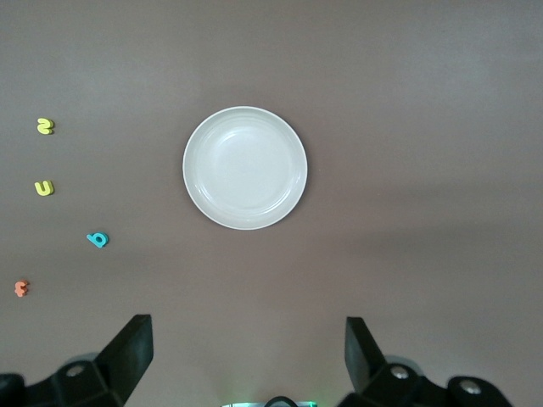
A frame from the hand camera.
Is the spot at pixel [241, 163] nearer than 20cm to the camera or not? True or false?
False.
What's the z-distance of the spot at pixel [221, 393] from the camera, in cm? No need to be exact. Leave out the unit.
66
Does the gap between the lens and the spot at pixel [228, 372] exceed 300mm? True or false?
True.
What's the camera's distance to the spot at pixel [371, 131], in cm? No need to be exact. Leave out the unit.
53
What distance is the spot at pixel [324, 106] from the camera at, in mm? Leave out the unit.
520
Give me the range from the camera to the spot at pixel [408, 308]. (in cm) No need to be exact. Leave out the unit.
60
